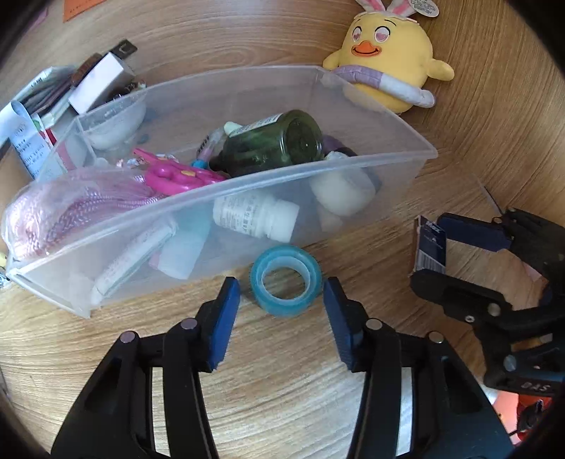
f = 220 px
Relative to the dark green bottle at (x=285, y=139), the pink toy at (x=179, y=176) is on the left in the image.
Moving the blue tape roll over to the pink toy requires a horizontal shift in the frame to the left.
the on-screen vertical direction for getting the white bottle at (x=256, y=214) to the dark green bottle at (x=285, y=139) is up
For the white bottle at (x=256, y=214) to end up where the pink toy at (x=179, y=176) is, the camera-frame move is 5 centimetres to the left, 3 centimetres up and 3 centimetres forward.
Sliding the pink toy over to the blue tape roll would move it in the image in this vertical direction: down.
